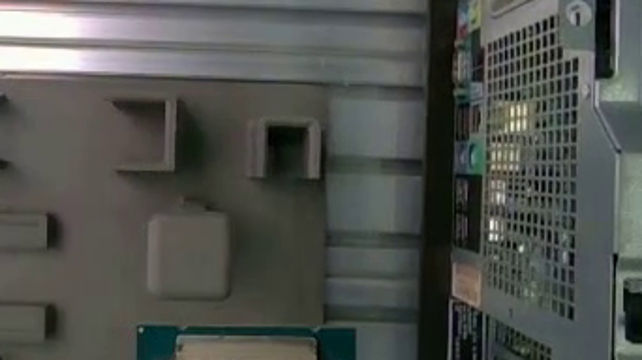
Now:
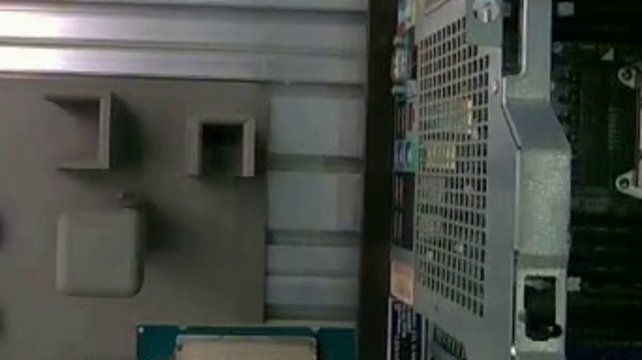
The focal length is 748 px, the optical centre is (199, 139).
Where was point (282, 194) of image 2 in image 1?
[340, 196]
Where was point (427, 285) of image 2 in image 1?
[497, 287]
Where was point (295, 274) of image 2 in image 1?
[353, 276]
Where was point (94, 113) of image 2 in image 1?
[157, 115]
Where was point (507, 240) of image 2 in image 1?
[605, 244]
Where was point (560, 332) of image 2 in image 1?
out of view
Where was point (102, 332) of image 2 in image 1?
hidden
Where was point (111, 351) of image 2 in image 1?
hidden
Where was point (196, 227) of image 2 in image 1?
[255, 229]
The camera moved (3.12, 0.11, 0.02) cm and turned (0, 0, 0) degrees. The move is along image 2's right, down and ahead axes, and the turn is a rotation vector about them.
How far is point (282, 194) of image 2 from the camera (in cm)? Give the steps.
In image 1: (340, 196)
Lens distortion: small
With the camera's turn undone = (340, 196) rotated by (0, 0, 0) degrees = (340, 196)
Shift in x = 340 - 282 = 58 px
Pixels from centre = 340 - 199 = 141 px
Depth = (focal length * move right - pixels from centre * move ahead) / shift = (748 * 3.12 - 141 * 0.02) / 58 = (2333.76 - 2.82) / 58 = 2330.94 / 58 = 40.2 cm
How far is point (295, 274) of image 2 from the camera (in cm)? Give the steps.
In image 1: (353, 276)
Lens distortion: small
With the camera's turn undone = (353, 276) rotated by (0, 0, 0) degrees = (353, 276)
Shift in x = 353 - 295 = 58 px
Pixels from centre = 353 - 199 = 154 px
Depth = (focal length * move right - pixels from centre * move ahead) / shift = (748 * 3.12 - 154 * 0.02) / 58 = (2333.76 - 3.08) / 58 = 2330.68 / 58 = 40.2 cm
